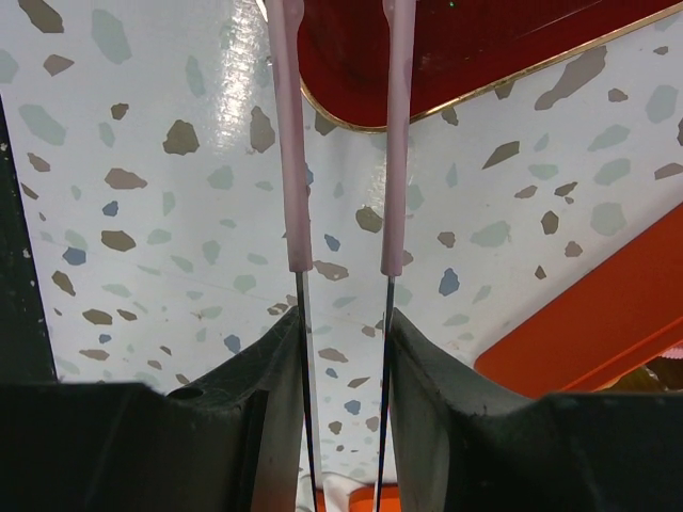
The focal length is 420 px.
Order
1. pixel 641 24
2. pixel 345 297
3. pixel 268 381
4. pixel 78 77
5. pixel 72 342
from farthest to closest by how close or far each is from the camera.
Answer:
pixel 72 342 → pixel 345 297 → pixel 78 77 → pixel 641 24 → pixel 268 381

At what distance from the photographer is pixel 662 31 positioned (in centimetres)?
15.7

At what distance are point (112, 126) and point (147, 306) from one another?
115mm

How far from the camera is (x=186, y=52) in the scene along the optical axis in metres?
0.171

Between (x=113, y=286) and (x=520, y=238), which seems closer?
(x=520, y=238)

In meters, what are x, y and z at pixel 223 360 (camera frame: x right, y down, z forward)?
(-0.087, 0.067, 0.290)

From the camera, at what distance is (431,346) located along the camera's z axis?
103 mm

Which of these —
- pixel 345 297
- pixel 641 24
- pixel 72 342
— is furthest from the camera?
pixel 72 342

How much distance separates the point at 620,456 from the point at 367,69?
167mm

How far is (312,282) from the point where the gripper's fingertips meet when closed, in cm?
9.5

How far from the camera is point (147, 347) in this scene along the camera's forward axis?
28.6 centimetres

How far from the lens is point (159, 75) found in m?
0.177

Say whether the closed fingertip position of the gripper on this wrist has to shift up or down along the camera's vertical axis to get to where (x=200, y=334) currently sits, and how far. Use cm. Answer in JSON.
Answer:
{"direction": "down", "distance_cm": 2.9}

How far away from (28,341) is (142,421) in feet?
1.069

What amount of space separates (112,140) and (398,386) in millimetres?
178

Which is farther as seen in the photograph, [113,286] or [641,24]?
[113,286]

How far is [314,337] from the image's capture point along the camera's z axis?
0.888ft

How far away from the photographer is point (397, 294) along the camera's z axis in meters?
0.244

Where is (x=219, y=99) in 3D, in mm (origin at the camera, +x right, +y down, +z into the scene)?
(-57, -71, 182)

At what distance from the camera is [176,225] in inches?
8.79

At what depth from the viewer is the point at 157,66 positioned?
0.175 meters

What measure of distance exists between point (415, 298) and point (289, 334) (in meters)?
0.145

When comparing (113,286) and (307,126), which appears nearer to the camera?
(307,126)

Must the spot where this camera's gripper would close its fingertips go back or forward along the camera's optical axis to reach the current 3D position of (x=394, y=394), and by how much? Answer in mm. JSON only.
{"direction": "back", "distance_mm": 39}

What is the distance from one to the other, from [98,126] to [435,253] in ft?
0.575

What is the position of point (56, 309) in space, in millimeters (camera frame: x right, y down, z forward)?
(-190, 30, 268)

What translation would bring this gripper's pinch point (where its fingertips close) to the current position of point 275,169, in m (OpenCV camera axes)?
(-0.034, -0.063, 0.051)
